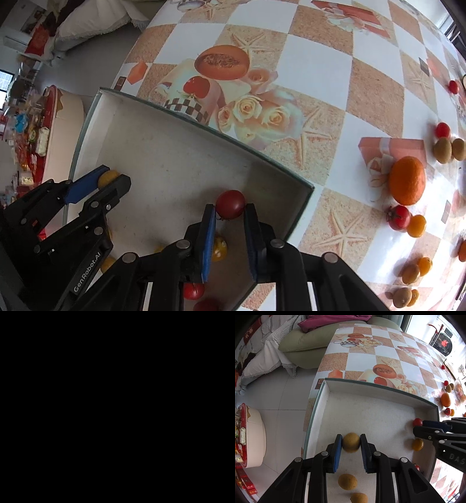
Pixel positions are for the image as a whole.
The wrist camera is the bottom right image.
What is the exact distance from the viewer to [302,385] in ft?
2.650

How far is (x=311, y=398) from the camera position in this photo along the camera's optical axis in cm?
15.3

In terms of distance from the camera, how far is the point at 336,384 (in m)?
0.130

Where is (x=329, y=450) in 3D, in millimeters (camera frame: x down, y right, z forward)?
(40, -23, 87)

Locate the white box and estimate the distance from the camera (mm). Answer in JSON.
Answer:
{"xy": [365, 390], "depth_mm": 132}

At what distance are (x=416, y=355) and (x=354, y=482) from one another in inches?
14.33

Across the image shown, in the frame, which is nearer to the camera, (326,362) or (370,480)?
(370,480)

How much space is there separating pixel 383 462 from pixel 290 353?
0.875m

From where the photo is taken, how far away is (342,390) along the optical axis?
0.142m

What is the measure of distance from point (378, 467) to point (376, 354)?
0.739ft

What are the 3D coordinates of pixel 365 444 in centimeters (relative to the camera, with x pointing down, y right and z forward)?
(3.4, 1.5, 9.5)

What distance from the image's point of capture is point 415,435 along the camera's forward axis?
0.374 ft

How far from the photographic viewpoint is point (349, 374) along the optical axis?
16.2 centimetres

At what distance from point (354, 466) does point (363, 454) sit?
0.156 ft

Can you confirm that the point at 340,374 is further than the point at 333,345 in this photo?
No

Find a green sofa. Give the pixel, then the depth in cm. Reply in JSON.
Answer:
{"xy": [304, 344], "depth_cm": 42.3}

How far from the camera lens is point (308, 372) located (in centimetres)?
84.8

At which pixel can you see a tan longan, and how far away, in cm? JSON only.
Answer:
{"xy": [351, 442], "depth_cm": 10.6}

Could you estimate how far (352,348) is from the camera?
18.5 centimetres

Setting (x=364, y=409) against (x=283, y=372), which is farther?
(x=283, y=372)
